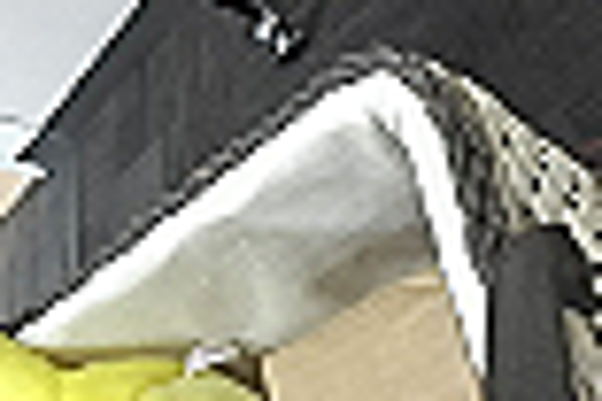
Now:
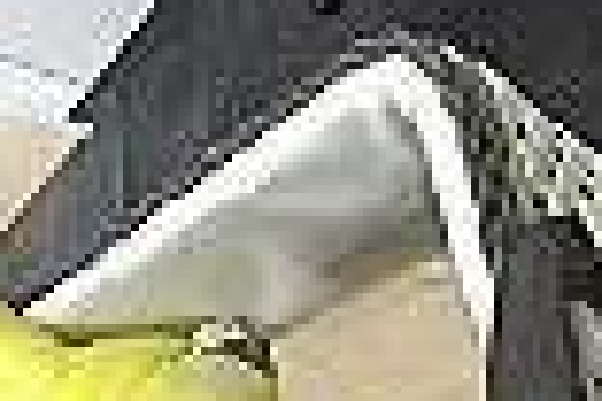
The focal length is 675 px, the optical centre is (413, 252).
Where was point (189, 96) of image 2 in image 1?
[143, 141]
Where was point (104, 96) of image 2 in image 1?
[57, 134]
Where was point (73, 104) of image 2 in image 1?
[26, 143]
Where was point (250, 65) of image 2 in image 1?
[207, 113]
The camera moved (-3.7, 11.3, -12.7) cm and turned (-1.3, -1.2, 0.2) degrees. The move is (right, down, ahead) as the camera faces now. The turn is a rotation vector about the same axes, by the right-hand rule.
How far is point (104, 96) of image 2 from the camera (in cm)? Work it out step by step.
Same point in image 1: (57, 134)
Lens distortion: small
Corrected for the turn = (57, 134) rotated by (1.3, 1.2, -0.2) degrees = (73, 121)
Disparity in x = 73 - 104 = -31 px
Pixels from centre = 73 - 413 = -340 px
Depth = (focal length · move right - pixels from centre · move ahead) / disparity = (675 · (-3.7) - (-340) · (-12.7)) / (-31) = (-2497.5 - 4318) / (-31) = -6815.5 / (-31) = 219.9 cm
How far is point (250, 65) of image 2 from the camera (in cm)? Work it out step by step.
Same point in image 1: (207, 113)
Lens distortion: small
Corrected for the turn = (207, 113) rotated by (1.3, 1.2, -0.2) degrees = (221, 99)
Disparity in y = 99 - 65 = 34 px
Pixels from centre = 99 - 252 = -153 px
Depth = (focal length · move down - pixels from centre · move ahead) / disparity = (675 · 11.3 - (-153) · (-12.7)) / 34 = (7627.5 - 1943.1) / 34 = 5684.4 / 34 = 167.2 cm
